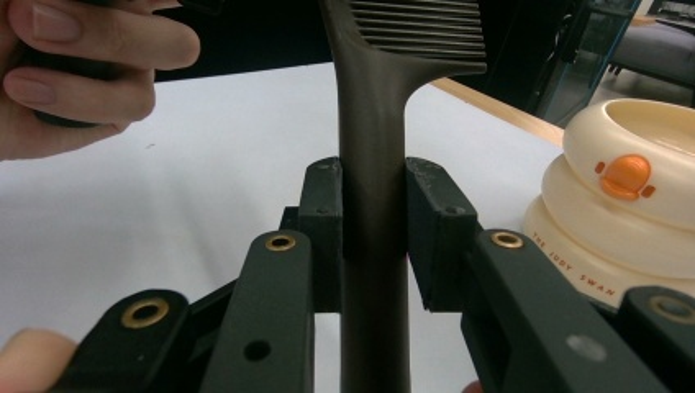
Input: What's the camera depth reading for the cup at (622, 203)?
Output: 17.4 centimeters.
Input: What's the camera depth reading for the point at (415, 121)?
Output: 40.4 centimeters.
Input: What's the camera depth reading for the slotted spatula at (372, 164)?
Output: 9.0 centimeters.
Input: What's the camera depth reading for the point at (220, 184)?
Output: 28.1 centimeters.
Input: What's the camera depth reading for the point at (366, 171)?
Output: 9.0 centimeters.
Input: What's the camera depth reading for the point at (428, 74)?
Output: 9.5 centimeters.
Input: What's the range from the camera to the point at (158, 274)?
Output: 20.7 centimeters.
Input: Find the depth of the point at (323, 71).
Output: 51.7 centimeters.
